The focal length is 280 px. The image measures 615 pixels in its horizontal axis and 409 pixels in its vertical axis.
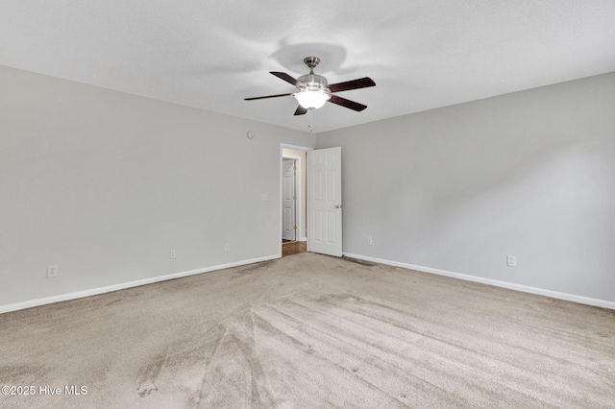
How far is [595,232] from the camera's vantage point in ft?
10.00

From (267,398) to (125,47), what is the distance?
302 centimetres

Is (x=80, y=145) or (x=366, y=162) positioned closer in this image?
(x=80, y=145)

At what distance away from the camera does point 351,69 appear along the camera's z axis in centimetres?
291

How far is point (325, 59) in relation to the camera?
2.68 meters

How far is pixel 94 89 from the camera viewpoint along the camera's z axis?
10.9ft

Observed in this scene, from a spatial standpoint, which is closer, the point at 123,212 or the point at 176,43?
the point at 176,43

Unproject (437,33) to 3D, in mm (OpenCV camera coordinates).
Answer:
(1060, -1396, 2266)

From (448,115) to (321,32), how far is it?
2.71 meters

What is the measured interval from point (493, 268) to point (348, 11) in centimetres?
357

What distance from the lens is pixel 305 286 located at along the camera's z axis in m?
3.64

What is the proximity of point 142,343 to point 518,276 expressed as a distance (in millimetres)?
4206

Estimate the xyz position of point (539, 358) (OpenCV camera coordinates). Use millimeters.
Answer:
(1693, 1125, 2031)

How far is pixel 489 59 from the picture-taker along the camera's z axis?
8.85ft

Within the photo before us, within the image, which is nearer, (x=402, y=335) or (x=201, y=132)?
(x=402, y=335)

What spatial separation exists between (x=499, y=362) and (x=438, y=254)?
2345mm

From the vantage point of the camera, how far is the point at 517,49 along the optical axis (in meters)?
2.52

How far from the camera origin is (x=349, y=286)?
3.65 m

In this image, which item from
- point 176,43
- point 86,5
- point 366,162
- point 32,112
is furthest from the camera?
point 366,162

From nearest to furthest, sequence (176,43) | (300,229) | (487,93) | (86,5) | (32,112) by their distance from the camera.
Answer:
(86,5) < (176,43) < (32,112) < (487,93) < (300,229)

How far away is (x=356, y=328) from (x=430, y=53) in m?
2.61

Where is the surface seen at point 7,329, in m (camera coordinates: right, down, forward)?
(-2.63, 1.10, 2.44)

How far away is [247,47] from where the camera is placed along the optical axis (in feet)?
8.12
